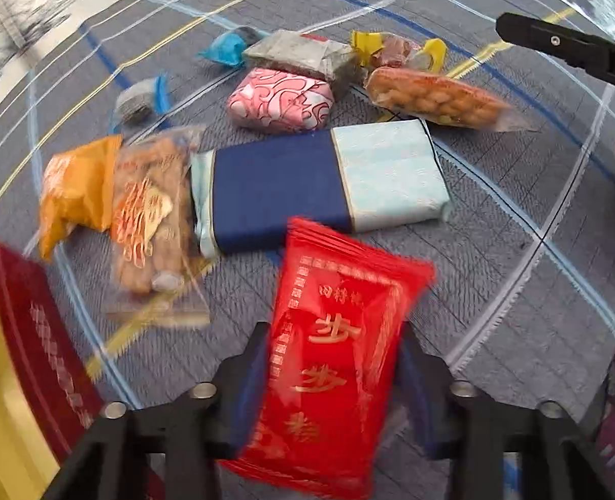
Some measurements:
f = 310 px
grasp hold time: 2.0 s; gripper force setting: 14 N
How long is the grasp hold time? 2.0 s
distance camera the point near x=336, y=363
(Unit: cm) 10.0cm.
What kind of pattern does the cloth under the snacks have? Crossing stripes, like a plaid
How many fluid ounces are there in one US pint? 16 fluid ounces
is pixel x=408, y=159 more distant from the lens than pixel x=321, y=274 Yes.
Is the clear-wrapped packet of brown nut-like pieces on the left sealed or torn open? Sealed
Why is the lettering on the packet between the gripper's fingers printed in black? The lettering on that packet is actually gold, not black.
what depth is pixel x=372, y=435 at
(Unit: cm) 9.3cm.
